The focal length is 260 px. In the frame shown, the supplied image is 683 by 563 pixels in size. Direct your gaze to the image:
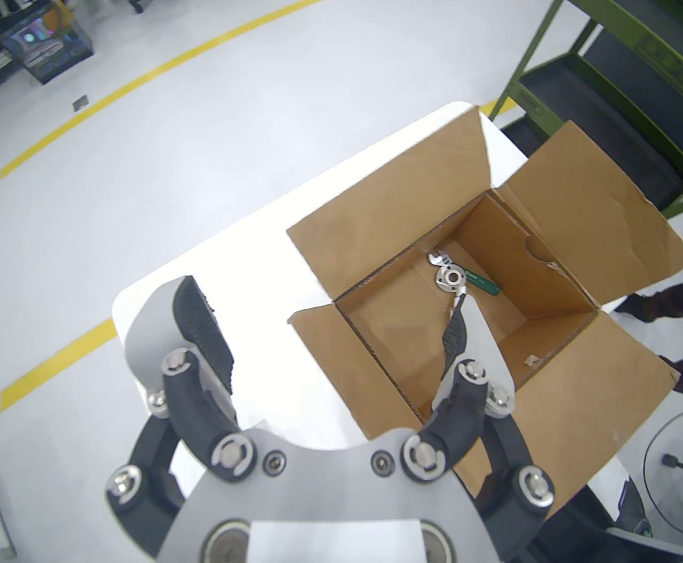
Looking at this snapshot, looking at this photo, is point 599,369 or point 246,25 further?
point 246,25

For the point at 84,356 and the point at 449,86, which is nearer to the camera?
the point at 84,356

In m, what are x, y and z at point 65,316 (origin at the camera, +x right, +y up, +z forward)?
(-1.299, -0.158, 1.163)

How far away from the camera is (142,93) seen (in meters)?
1.486

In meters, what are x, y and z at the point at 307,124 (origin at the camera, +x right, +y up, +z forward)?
(-0.131, 0.876, 1.375)

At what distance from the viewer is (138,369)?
7.8 cm

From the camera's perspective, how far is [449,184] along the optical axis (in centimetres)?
34.2

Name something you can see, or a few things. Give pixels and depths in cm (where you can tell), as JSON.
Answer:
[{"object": "box", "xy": [374, 228], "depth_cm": 32.8}, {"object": "green cart", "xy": [603, 79]}]

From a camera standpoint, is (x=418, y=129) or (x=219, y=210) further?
(x=219, y=210)

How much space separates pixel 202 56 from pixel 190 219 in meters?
1.183

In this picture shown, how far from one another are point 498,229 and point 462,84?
1.551 metres

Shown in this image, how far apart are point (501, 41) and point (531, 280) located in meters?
2.055

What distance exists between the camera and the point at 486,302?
0.493m

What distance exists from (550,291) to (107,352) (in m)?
1.616

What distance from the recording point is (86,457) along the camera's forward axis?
1.027m

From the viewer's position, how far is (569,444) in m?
0.281

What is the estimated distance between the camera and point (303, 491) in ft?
0.176

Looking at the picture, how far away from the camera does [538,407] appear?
304 mm
